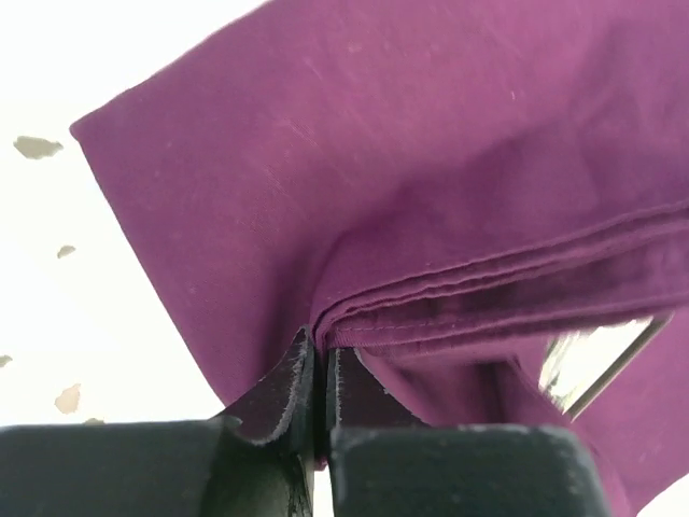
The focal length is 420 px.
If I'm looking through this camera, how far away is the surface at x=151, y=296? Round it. The depth is 21 centimetres.
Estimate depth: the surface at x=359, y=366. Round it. I'd estimate 10 centimetres.
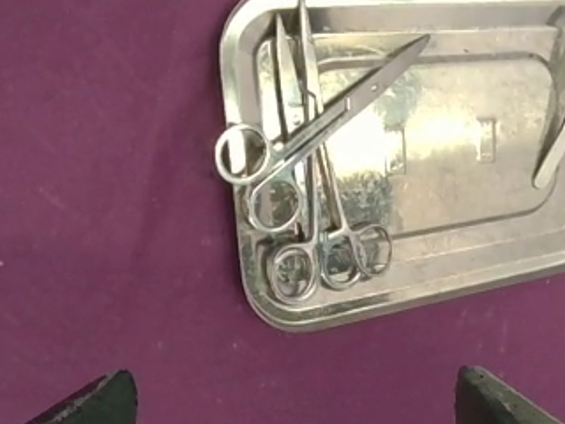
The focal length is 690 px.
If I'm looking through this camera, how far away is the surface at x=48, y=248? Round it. The depth is 30 centimetres.
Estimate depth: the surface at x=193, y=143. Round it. I'd estimate 32 centimetres.
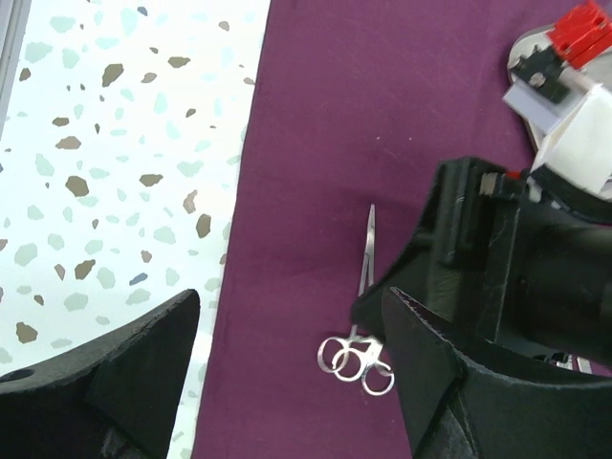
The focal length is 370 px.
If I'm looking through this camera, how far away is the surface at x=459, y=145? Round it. The depth is 33 centimetres.
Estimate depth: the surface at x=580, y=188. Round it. I'd estimate 16 centimetres.
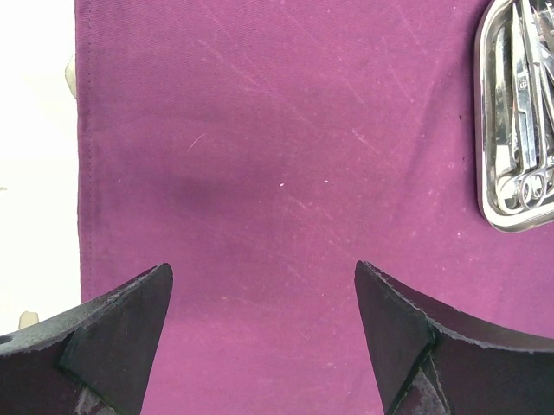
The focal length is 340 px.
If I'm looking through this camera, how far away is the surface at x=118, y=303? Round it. The depth is 10 centimetres.
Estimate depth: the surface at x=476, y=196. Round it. I'd estimate 24 centimetres.
